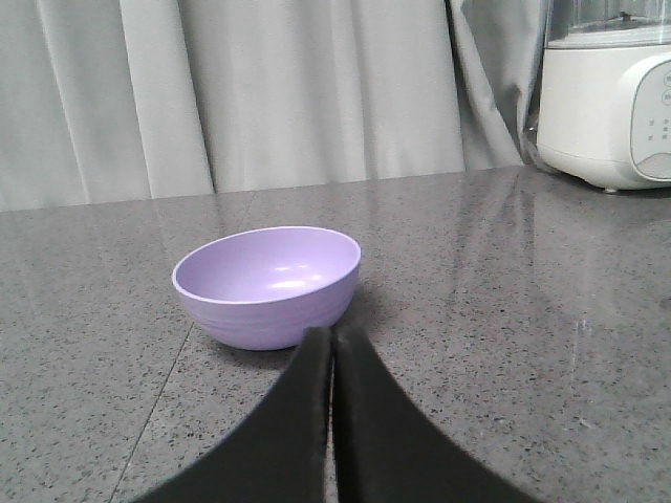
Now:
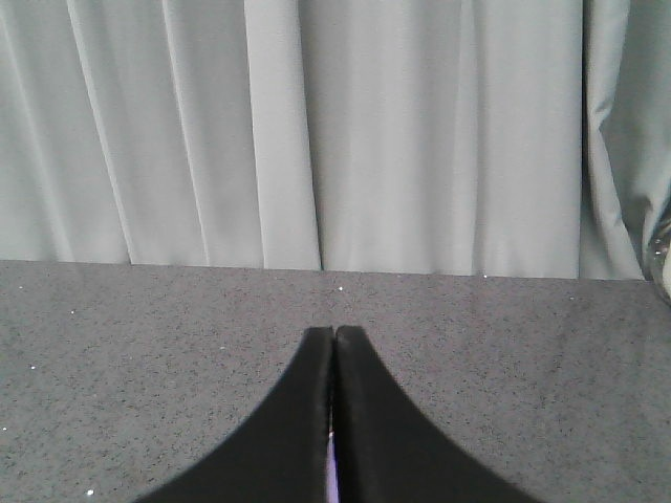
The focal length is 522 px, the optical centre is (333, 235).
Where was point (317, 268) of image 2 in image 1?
[210, 192]
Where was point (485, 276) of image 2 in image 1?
[380, 178]
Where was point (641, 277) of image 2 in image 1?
[521, 162]
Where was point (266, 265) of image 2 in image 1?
[154, 195]
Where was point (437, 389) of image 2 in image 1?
hidden
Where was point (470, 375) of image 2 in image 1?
[367, 232]
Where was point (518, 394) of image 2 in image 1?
[414, 236]
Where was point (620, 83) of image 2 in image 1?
out of view
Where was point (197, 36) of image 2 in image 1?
out of view
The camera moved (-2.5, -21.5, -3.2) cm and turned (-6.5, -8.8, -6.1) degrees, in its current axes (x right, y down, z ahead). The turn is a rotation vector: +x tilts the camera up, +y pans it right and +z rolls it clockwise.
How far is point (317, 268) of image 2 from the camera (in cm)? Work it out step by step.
Same point in image 1: (210, 192)
Lens distortion: small
Corrected for the turn = (210, 192) rotated by (6.5, 8.8, 6.1) degrees = (299, 125)
Shift in y = 125 - 268 = -143 px
Pixels from centre = 125 - 235 = -110 px
Depth = (focal length × move down - pixels from centre × move ahead) / shift = (522 × (-21.5) - (-110) × (-3.2)) / (-143) = (-11223 - 352) / (-143) = -11575 / (-143) = 80.9 cm
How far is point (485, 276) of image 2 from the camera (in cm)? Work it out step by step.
Same point in image 1: (380, 178)
Lens distortion: small
Corrected for the turn = (380, 178) rotated by (6.5, 8.8, 6.1) degrees = (474, 125)
Shift in y = 125 - 276 = -151 px
Pixels from centre = 125 - 235 = -110 px
Depth = (focal length × move down - pixels from centre × move ahead) / shift = (522 × (-21.5) - (-110) × (-3.2)) / (-151) = (-11223 - 352) / (-151) = -11575 / (-151) = 76.7 cm
